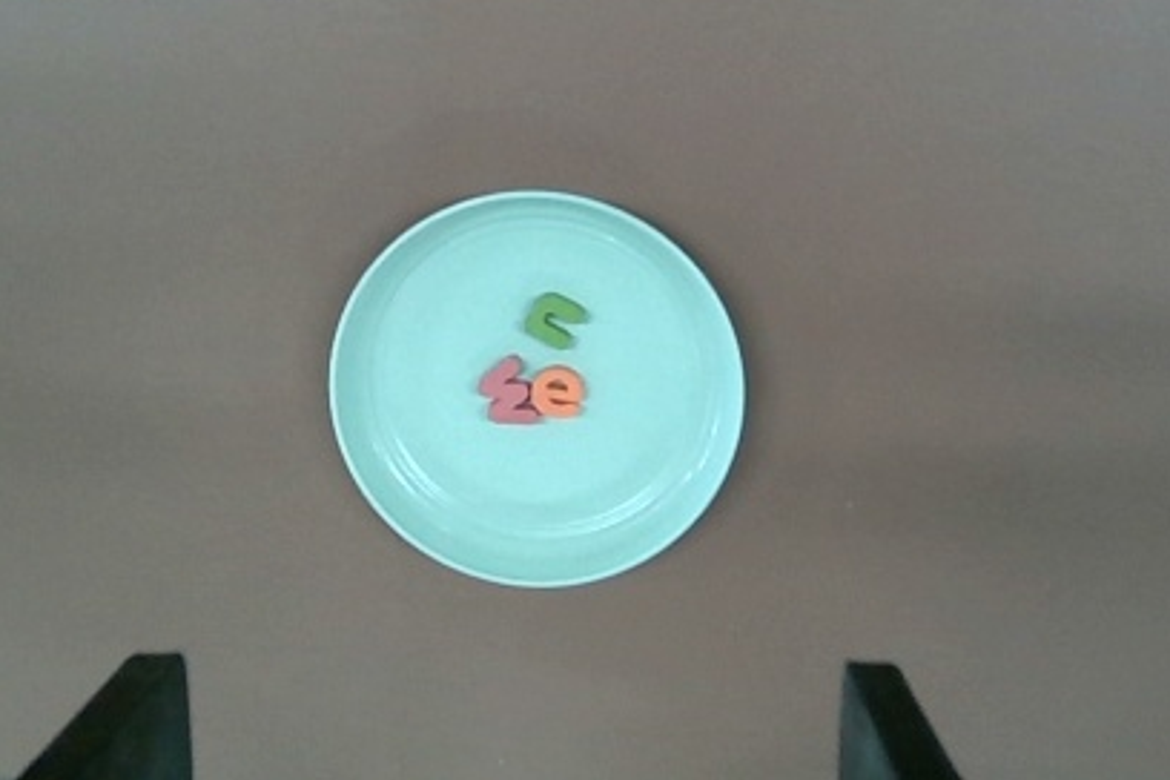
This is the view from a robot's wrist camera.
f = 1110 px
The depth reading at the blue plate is 56.3 centimetres.
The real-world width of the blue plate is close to 19.9 centimetres.
